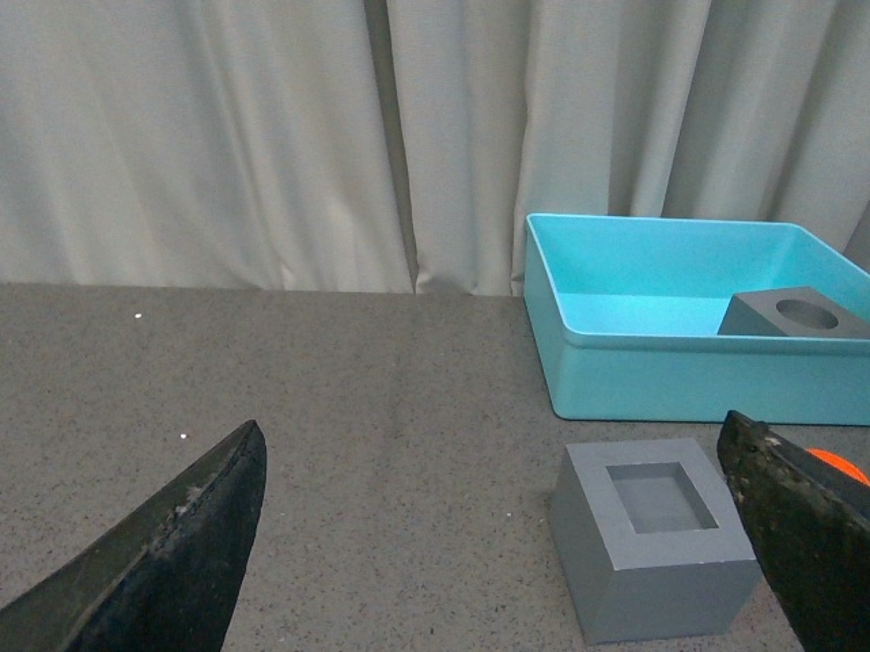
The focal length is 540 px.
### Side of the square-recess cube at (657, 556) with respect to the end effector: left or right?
right

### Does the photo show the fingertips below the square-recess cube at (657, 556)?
no

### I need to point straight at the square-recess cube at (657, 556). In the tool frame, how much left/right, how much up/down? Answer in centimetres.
10.9 right, then 18.0 down

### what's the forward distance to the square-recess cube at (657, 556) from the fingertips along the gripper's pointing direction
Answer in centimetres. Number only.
11.1

